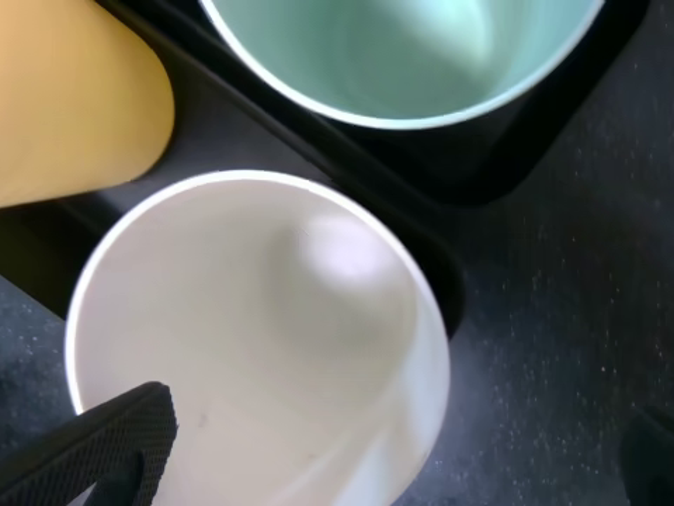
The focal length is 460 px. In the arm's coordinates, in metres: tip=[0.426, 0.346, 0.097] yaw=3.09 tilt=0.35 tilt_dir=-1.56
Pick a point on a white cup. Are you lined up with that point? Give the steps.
White cup: pixel (273, 302)
Spot straight below the gripper: (403, 333)
Offset right in the image ≈ -0.044 m
Offset up in the image ≈ 0.010 m
Image right, in the arm's axes = (cos(yaw), sin(yaw)) = (cos(3.09), sin(3.09)) = (-0.999, 0.052)
Image up, in the arm's axes = (-sin(yaw), cos(yaw)) = (-0.052, -0.999)
Move = offset right * image right + offset up * image up = -0.044 * (-0.999, 0.052) + 0.010 * (-0.052, -0.999) = (0.043, -0.012) m
Goal = tip + move = (0.426, 0.346) + (0.043, -0.012) = (0.469, 0.334) m
Distance to move = sqrt(0.043^2 + (-0.012)^2) = 0.045 m
Lined up (within 0.02 m)? 0.045 >= 0.02, so no
